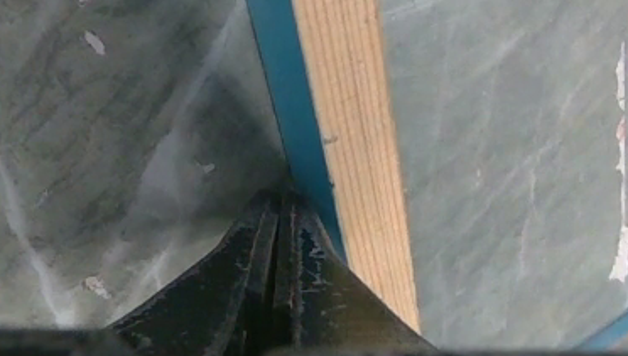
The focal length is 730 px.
[request] I want to know how far the surface at (97,319) is from the surface at (524,194). Roughly is fine.
[reply] I get 117 mm.
[request] How far into the scene is the surface at (331,270), counting from the camera? Roughly is fine.
[reply] It's 100 mm away.
[request] Estimate the distance between the camera and the surface at (593,225). Roughly is fine.
[reply] I'd estimate 231 mm.
[request] Roughly how much farther back than the surface at (26,179) is the surface at (97,319)? Roughly is fine.
[reply] It's 27 mm farther away.
[request] How far is the surface at (566,130) from me, looking through this camera? Roughly is fine.
[reply] Approximately 194 mm.
[request] So how far away from us is the surface at (152,199) in this picture? Roughly is fine.
[reply] The surface at (152,199) sits about 137 mm away.
[request] What's the z-distance of the surface at (524,194) from the camera? Roughly is fine.
[reply] Close to 201 mm.
